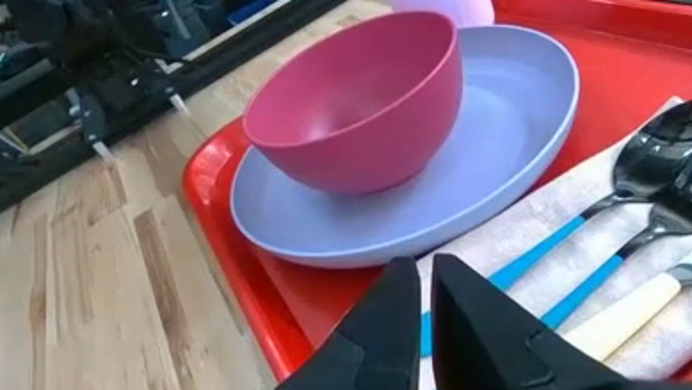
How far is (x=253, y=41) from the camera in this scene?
0.764 m

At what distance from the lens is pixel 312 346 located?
0.317 meters

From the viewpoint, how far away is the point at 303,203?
0.414 metres

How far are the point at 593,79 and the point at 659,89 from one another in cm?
4.9

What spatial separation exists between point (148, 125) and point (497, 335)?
0.704 m

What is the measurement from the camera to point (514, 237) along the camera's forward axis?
306 millimetres

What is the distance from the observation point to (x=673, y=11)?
1.279 ft

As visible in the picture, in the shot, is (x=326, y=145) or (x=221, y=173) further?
(x=221, y=173)

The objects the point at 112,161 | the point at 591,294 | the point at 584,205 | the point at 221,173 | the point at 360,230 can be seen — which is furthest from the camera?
the point at 112,161

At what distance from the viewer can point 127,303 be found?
437mm

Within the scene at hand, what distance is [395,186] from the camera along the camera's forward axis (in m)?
0.396

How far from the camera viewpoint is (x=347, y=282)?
346mm

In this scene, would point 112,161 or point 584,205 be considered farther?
point 112,161

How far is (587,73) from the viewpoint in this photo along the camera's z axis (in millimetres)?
412

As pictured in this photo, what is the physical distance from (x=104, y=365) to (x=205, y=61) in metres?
0.473

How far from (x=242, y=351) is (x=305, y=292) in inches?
1.97

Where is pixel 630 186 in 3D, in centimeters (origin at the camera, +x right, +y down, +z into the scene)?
(14.9, -0.5, 29.6)

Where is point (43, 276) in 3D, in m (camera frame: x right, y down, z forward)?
(-0.272, 0.073, 0.525)

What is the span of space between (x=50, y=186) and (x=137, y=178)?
16.7cm

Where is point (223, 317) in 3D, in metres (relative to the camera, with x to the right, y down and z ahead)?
(-0.079, 0.079, 0.377)

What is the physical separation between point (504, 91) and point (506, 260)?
0.562 ft

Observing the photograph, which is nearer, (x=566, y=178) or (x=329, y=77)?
(x=566, y=178)

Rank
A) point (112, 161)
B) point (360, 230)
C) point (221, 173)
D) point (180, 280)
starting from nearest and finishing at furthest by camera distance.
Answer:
point (360, 230) → point (180, 280) → point (221, 173) → point (112, 161)
